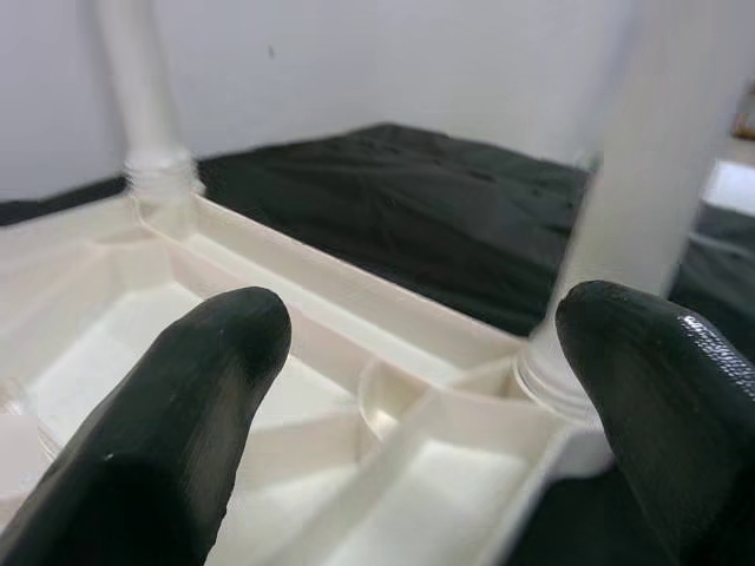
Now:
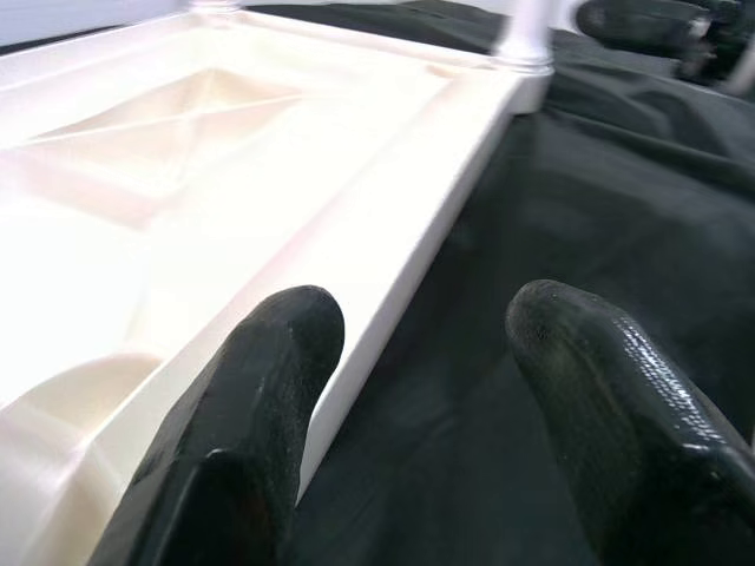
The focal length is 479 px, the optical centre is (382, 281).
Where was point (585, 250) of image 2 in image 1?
out of view
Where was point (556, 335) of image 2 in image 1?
on the gripper
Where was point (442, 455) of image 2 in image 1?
out of view
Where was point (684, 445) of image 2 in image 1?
on the gripper
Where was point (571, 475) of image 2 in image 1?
on the gripper
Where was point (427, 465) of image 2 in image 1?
out of view
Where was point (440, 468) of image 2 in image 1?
out of view
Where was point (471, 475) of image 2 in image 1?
out of view
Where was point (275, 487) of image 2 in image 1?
on the gripper
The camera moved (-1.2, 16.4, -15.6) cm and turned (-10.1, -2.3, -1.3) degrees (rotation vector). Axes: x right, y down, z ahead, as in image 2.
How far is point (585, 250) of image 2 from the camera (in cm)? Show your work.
In image 1: out of view, so can't triangulate
Depth by eye ≈ 27.9 cm
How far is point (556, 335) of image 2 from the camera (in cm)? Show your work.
In image 1: it moves with the camera, so can't triangulate
Depth by eye ≈ 7.9 cm
